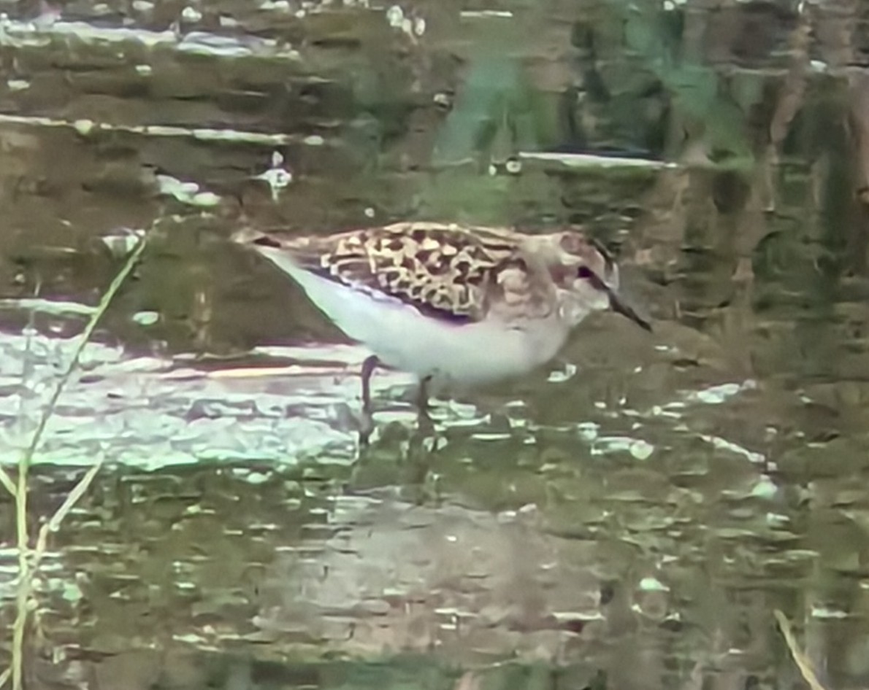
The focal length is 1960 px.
physical length of the sandpiper:
13 centimetres
